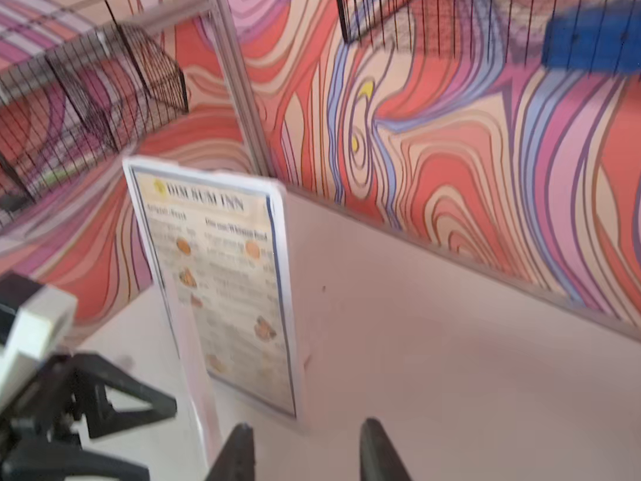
Prompt: Give me the side offset to the small menu, measured from the fingertips. Answer in mm. Just the number. Use signs: + is right.
Response: -116

Prompt: How far does the hand need to go straight ahead to be even with the small menu in mm? Just the number.
Response: 319

